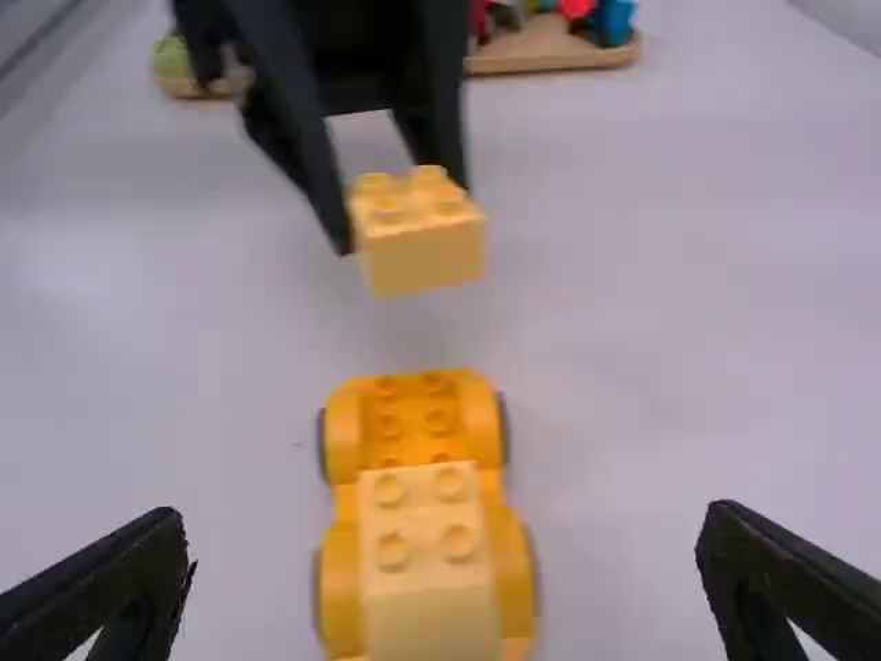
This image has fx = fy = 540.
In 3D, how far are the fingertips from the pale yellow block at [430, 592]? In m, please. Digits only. 0.042
